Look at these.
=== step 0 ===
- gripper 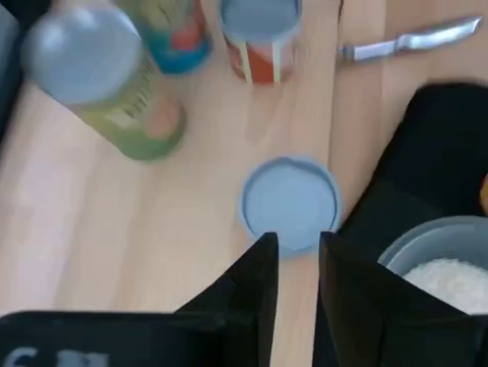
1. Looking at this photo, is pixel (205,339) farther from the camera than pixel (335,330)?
no
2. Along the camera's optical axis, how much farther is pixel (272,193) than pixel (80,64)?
Estimated 6.0 cm.
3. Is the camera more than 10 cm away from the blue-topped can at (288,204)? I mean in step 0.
yes
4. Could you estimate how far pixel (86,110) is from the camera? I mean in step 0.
That's 20.3 cm.
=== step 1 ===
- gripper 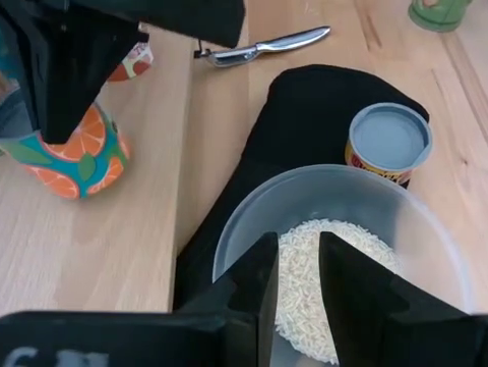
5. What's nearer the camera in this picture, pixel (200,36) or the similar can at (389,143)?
That's pixel (200,36).
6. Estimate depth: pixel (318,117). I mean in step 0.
About 27.7 cm from the camera.
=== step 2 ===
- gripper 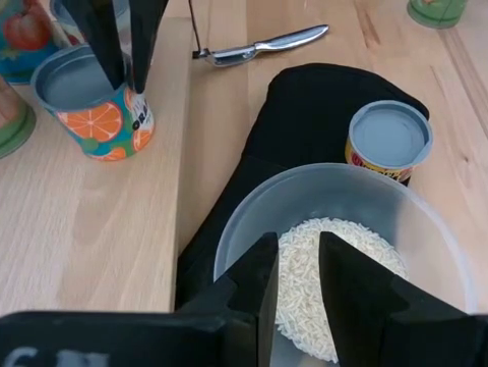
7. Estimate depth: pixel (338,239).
It's 9.8 cm away.
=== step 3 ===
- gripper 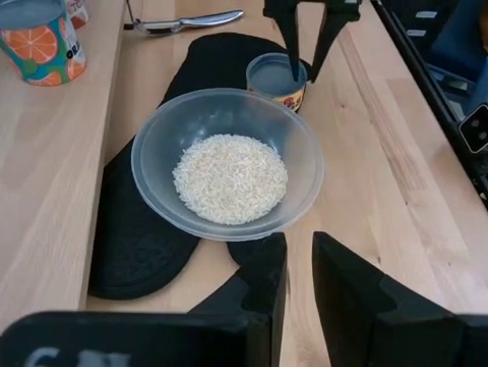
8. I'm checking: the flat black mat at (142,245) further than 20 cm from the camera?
yes
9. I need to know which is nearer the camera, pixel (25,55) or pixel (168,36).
Pretty sure it's pixel (25,55).
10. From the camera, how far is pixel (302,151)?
Depth: 29.9 cm.
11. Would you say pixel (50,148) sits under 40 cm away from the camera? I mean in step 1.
yes
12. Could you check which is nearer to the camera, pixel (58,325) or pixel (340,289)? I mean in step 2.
It's pixel (58,325).
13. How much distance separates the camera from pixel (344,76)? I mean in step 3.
It's about 44.3 cm away.
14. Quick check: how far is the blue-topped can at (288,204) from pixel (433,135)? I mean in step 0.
The distance is about 15.1 cm.
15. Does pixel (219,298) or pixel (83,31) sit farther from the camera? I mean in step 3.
Pixel (83,31), it's more distant.
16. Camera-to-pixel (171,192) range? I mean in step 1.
Its depth is about 24.7 cm.
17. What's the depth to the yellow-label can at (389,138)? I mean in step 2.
Around 26.1 cm.
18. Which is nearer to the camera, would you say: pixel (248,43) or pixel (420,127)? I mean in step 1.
That would be pixel (420,127).
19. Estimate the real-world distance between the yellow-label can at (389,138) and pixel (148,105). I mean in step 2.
Somewhere around 20.4 cm.
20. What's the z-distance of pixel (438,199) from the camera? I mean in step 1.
Roughly 28.4 cm.
